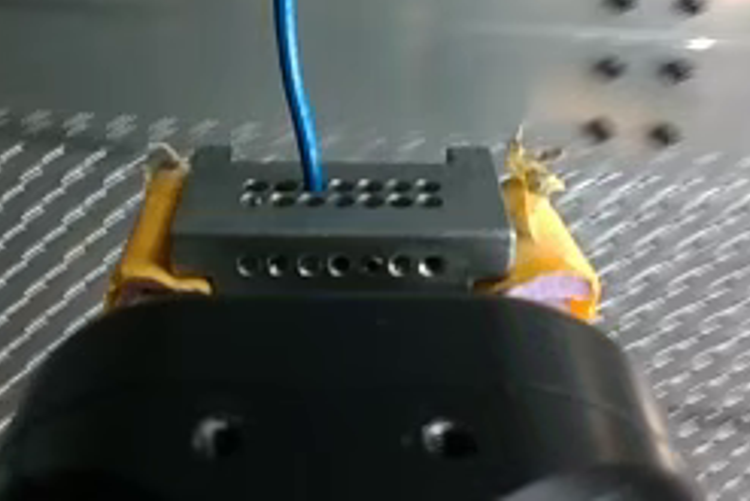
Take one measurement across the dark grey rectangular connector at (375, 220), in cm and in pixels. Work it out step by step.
Physical size ≈ 4.3 cm
Opposite edges: (177, 220), (505, 220)
Size in pixels = 505 − 177 = 328 px
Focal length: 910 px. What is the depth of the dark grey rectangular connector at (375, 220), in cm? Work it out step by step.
Distance = focal length × physical size / size in pixels = 910 × 4.3 / 328 = 11.9 cm
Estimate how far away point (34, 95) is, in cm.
43.0
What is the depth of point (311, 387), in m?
0.077
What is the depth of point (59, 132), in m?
0.436
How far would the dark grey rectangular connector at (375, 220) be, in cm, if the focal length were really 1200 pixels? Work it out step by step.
Distance = focal length × physical size / size in pixels = 1200 × 4.3 / 328 = 15.7 cm
